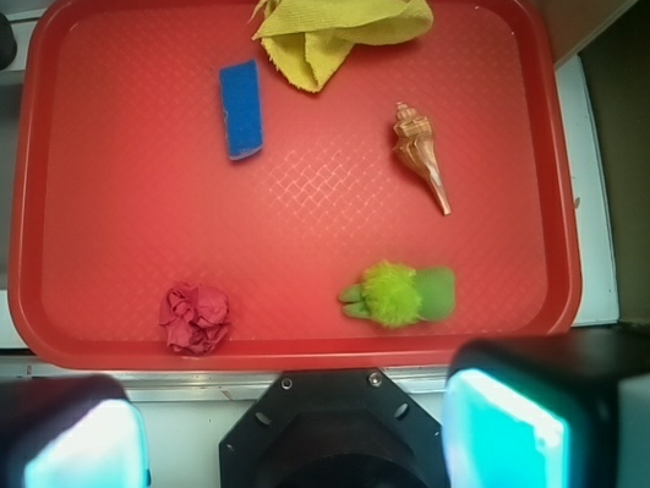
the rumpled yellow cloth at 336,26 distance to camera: 276 millimetres
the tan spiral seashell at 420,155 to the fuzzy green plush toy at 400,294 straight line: 97 millimetres
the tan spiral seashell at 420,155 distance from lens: 282 millimetres
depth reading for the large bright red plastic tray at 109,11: 296 millimetres
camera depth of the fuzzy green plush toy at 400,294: 261 millimetres
